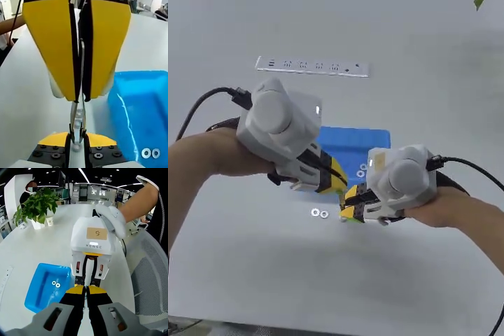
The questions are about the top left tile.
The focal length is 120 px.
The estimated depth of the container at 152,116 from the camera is 7.0 in.
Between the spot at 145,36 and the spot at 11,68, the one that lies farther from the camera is the spot at 145,36.
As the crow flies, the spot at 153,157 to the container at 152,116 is 2.8 in.
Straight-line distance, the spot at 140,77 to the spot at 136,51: 6.6 in.
